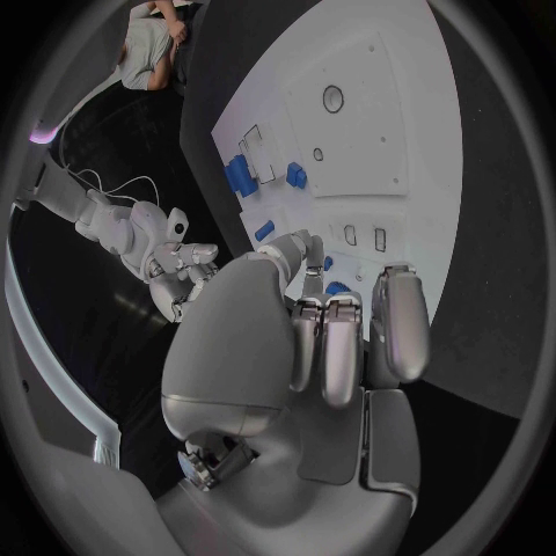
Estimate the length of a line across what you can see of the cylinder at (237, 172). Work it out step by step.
Physical span ~ 5.8 cm
Edge pixels: (231, 160), (249, 195)
Span in pixels = sqrt((249 - 231)**2 + (195 - 160)**2) = 39 px
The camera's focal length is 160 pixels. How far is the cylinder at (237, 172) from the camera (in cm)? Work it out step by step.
Depth = focal length * physical span / span in pixels = 160 * 5.8 / 39 = 23.8 cm
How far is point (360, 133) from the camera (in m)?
0.104
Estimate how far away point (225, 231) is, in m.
0.528
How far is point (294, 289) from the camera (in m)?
0.350
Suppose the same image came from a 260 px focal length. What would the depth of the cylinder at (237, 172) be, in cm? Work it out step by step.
Depth = focal length * physical span / span in pixels = 260 * 5.8 / 39 = 38.7 cm
